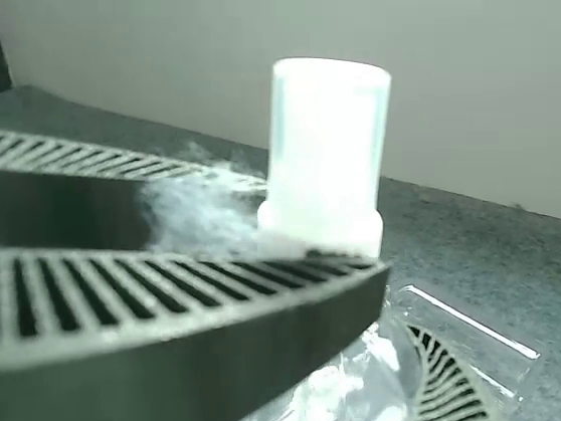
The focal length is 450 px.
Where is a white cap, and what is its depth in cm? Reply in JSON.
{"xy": [329, 102], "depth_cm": 7.4}
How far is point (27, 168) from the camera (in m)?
0.09
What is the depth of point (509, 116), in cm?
41.1
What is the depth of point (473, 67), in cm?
40.2
